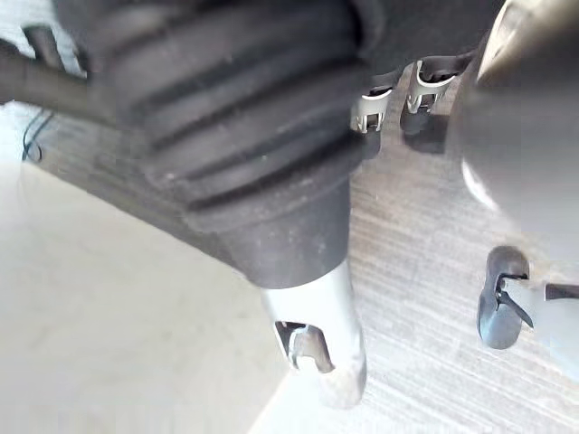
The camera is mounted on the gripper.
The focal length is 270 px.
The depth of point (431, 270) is 574 mm.
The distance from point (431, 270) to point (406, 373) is 233 mm.
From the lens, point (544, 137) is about 123 mm away.
